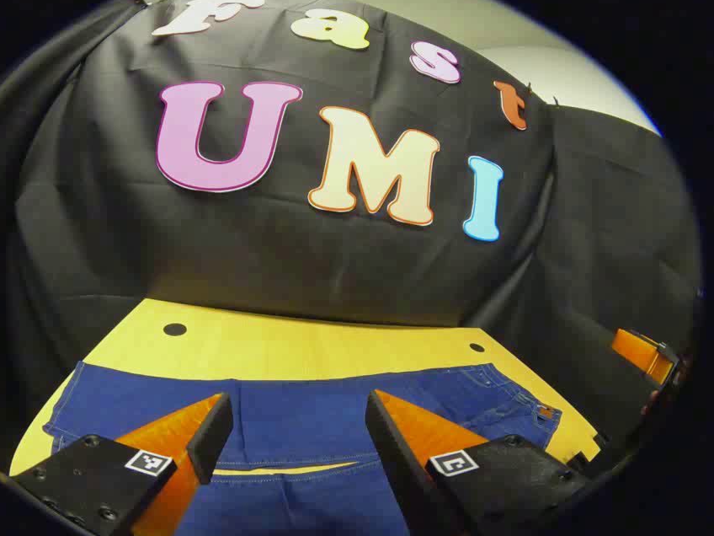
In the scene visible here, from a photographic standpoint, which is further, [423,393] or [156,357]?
[423,393]

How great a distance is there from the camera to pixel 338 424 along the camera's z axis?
14.59 inches

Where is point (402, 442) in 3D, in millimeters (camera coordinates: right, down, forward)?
(22, 77, 86)

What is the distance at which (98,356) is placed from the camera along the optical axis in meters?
0.287

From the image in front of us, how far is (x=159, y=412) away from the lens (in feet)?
0.818

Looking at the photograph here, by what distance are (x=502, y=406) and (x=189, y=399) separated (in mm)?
675

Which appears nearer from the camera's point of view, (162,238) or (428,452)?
(428,452)

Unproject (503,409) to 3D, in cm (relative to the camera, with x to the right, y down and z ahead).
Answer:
(38.3, 36.8, 50.1)

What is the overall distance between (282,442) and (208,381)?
0.181 meters

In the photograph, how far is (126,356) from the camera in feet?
1.084

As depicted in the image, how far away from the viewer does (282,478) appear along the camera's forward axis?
0.770 ft

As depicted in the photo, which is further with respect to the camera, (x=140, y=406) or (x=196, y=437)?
(x=140, y=406)

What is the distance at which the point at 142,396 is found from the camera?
0.862 ft

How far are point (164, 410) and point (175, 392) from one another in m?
0.052

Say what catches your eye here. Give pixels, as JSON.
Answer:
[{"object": "yellow table", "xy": [269, 343]}, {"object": "cuffs", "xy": [62, 415]}]

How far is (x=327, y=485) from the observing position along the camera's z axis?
23.9 cm

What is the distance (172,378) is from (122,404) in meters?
0.116

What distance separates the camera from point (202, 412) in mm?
94
